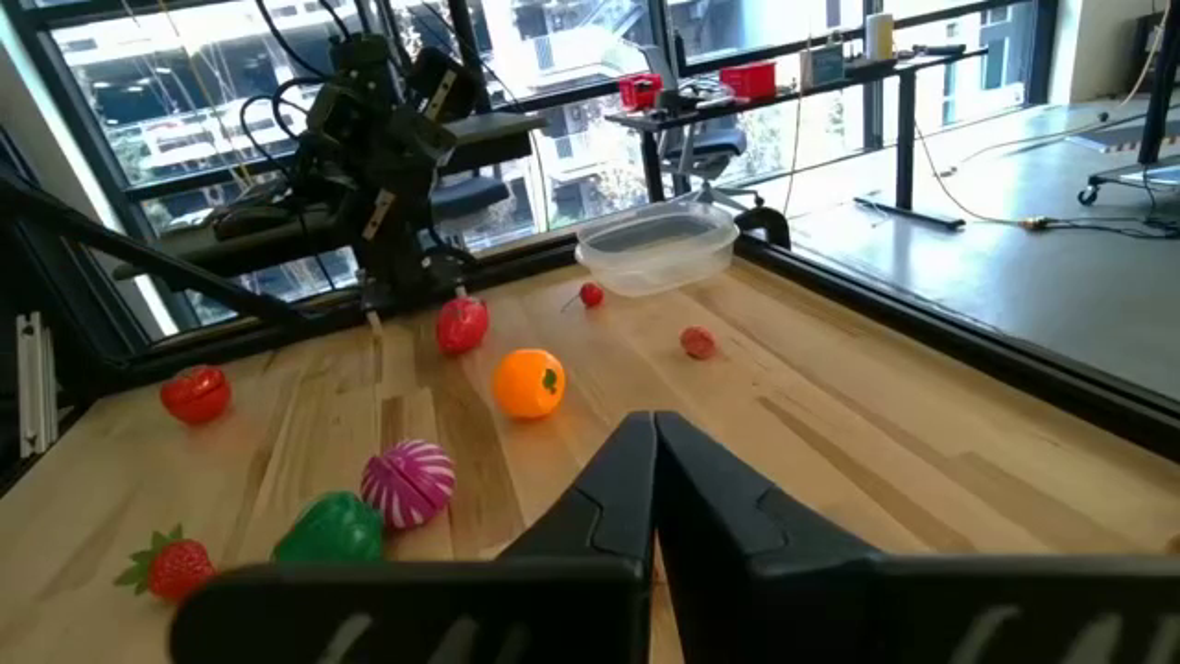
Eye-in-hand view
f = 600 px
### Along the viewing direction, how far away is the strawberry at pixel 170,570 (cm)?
about 34.0 cm

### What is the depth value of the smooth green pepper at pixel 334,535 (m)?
about 0.323 m

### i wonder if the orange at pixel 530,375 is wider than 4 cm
yep

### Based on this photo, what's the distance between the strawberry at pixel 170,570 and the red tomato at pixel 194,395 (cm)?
about 24.5 cm

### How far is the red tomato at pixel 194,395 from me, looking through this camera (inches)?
about 21.1 in

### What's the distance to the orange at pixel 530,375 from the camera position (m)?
about 0.442 m

